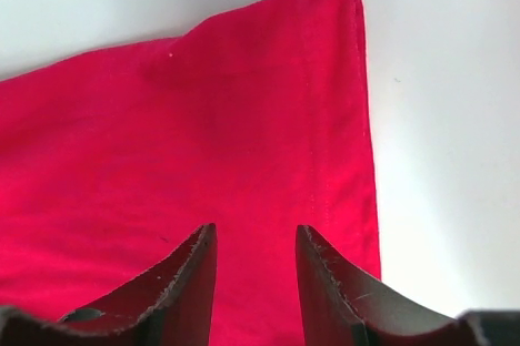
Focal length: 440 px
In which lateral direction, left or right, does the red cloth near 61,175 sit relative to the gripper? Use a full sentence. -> Relative to my fingers, the red cloth near 61,175 is on my left.
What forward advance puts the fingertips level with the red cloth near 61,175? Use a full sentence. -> Moving straight along its axis, the tool tip reaches the level of the red cloth near 61,175 after 1.7 inches.
